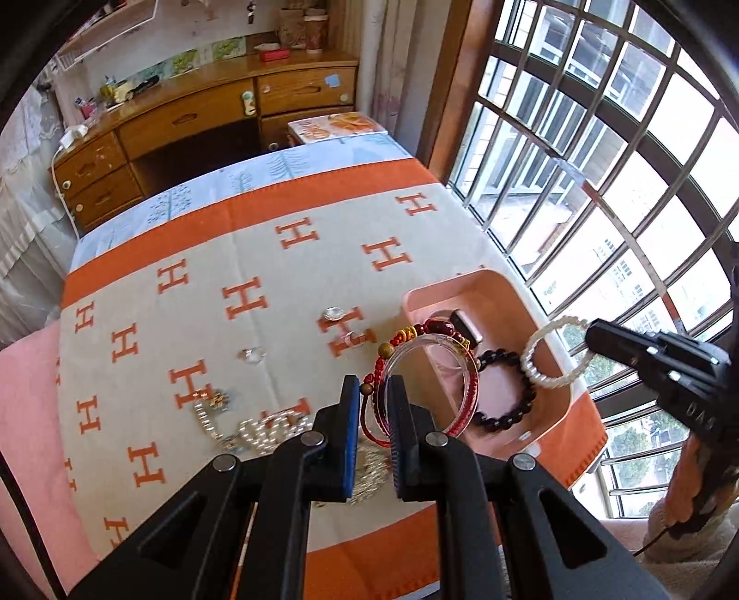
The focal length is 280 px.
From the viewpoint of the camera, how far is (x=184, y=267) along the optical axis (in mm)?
307

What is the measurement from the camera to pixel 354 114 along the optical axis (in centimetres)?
73.8

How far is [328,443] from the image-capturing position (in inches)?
3.10

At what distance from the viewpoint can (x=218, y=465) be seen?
0.063 metres

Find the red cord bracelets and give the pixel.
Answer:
(418,369)

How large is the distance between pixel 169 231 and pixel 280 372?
11.28 inches

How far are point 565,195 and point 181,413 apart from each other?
6.954 ft

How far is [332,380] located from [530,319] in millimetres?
211

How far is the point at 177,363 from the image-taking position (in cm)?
25.2

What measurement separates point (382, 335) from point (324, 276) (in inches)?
3.72

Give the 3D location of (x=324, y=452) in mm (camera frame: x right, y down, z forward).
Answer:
(-13, 41, 76)

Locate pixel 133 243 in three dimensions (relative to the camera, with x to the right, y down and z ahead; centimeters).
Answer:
(-36.4, -10.9, 32.0)

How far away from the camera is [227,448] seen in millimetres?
220

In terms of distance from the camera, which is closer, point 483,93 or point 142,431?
point 142,431

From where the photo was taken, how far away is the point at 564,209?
60.27 inches

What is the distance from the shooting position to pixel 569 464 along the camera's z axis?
9.07 inches

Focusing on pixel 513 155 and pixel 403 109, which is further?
pixel 513 155

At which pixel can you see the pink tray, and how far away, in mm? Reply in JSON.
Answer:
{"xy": [462, 283], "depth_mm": 288}

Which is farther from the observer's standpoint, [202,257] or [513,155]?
[513,155]
